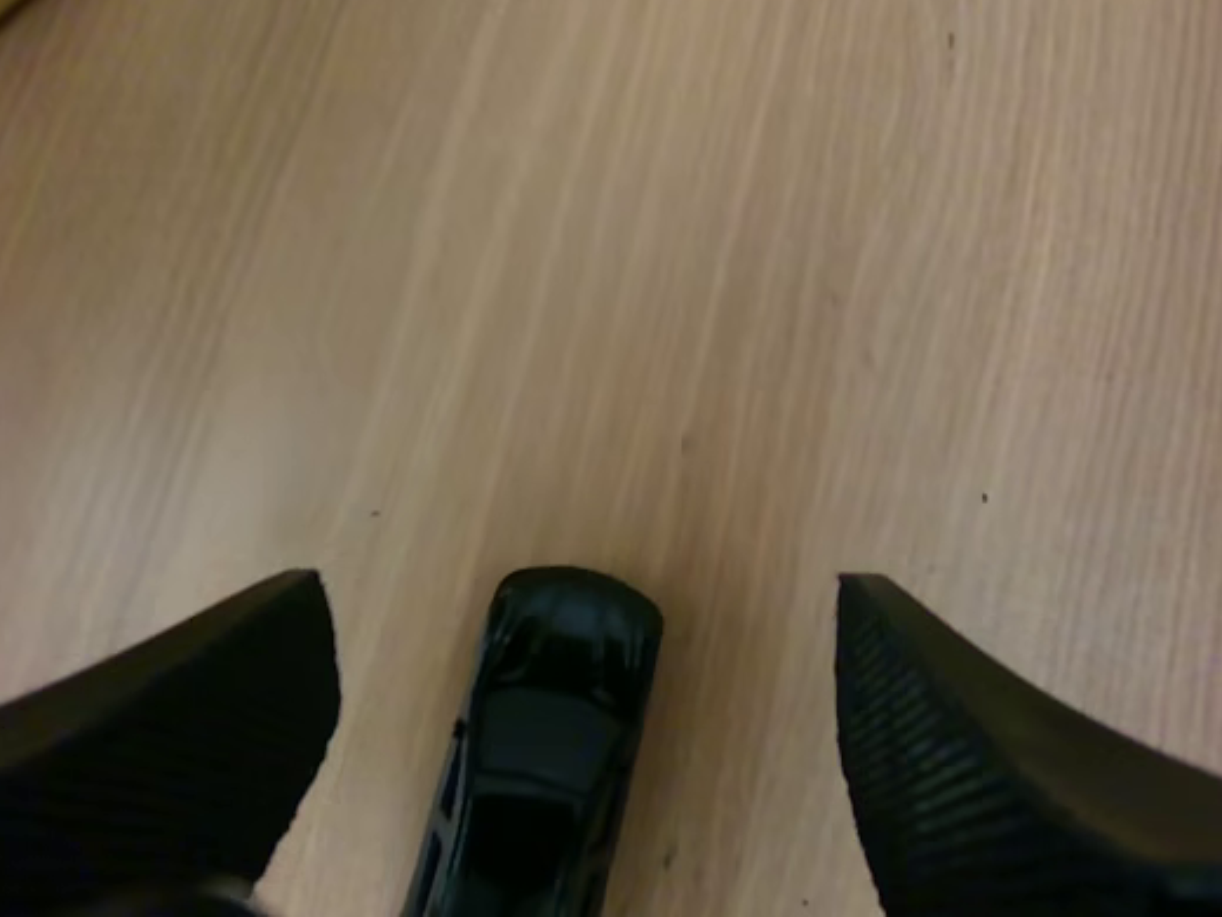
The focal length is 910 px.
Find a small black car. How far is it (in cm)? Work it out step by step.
Position in the image: (536, 762)
Edge pixels: (455, 731), (629, 779)
Size in pixels = sqrt((629 - 455)^2 + (779 - 731)^2) = 180 px
Actual size ≈ 2.7 cm
Depth = focal length * actual size / size in pixels = 910 * 2.7 / 180 = 13.7 cm
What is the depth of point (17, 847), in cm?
6.3
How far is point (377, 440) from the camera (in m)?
0.156
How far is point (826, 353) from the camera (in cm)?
16.2
